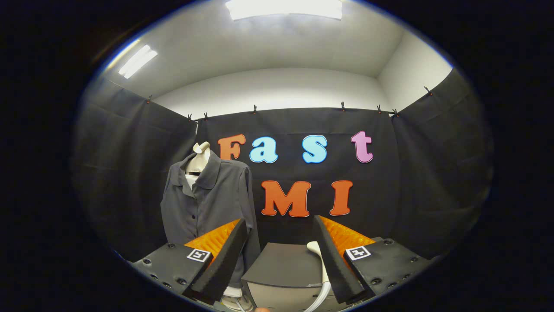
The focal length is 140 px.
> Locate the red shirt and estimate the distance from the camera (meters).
no red shirt visible
> Point to a dark grey button-up shirt, then give the depth in meters.
207,199, 0.42 metres
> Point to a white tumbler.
not in view
> Distance between the surface at 168,124 and the surface at 374,120 please
(in meters) Roughly is fine.
1.93 metres
